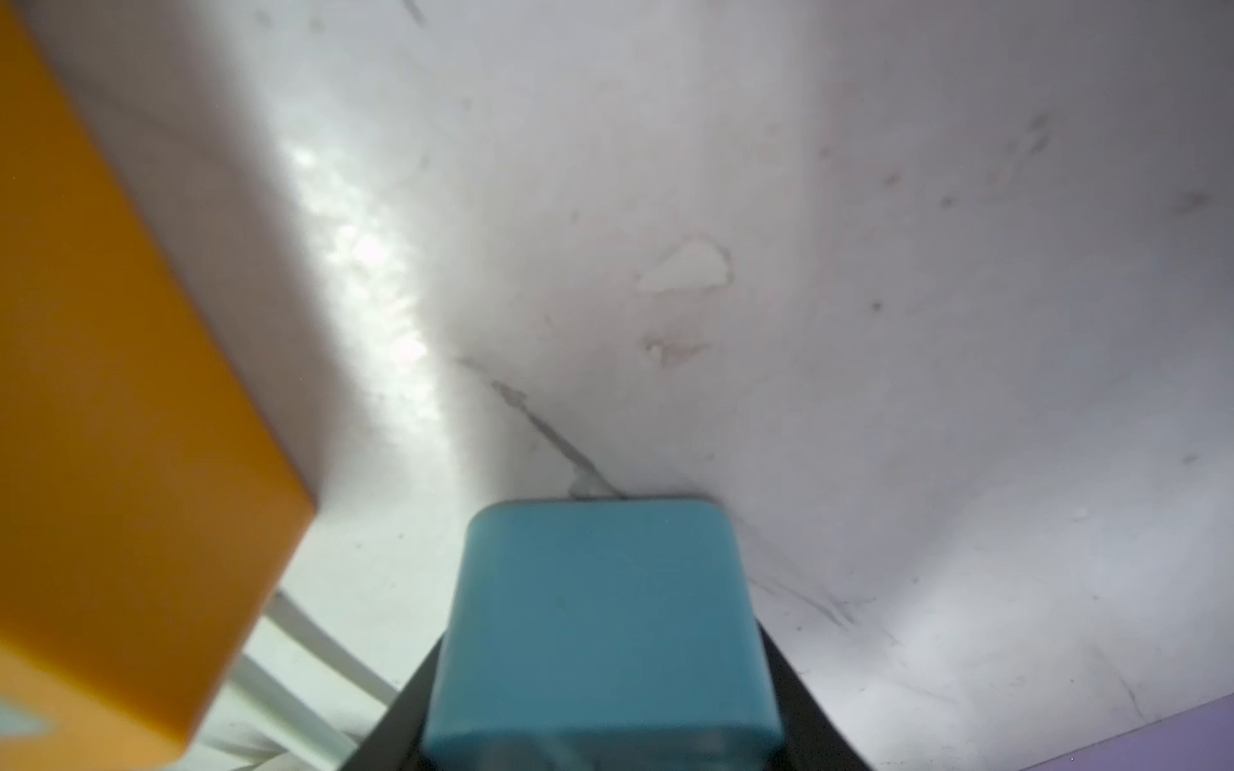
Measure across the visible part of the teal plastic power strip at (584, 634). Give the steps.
Real size ≈ 4.6 cm
Edges: (444, 634), (760, 634)
Size in the image = 760 - 444 = 316 px
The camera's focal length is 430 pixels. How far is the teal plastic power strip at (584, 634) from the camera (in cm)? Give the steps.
Depth = focal length × real size / size in the image = 430 × 4.6 / 316 = 6.3 cm
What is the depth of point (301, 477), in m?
0.067
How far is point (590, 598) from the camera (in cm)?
6.5
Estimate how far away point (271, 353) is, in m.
0.054
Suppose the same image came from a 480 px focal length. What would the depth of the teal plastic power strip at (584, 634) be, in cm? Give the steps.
Depth = focal length × real size / size in the image = 480 × 4.6 / 316 = 7.0 cm
